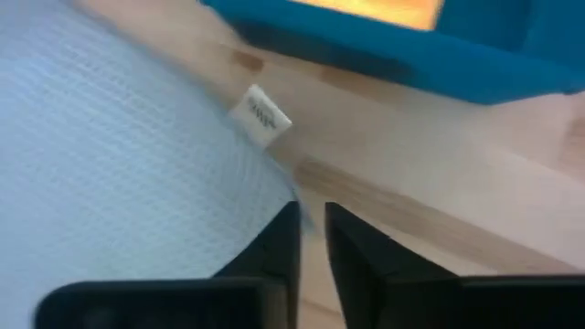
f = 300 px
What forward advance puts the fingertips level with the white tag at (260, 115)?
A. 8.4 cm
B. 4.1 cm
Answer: A.
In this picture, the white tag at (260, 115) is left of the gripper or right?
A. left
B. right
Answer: A.
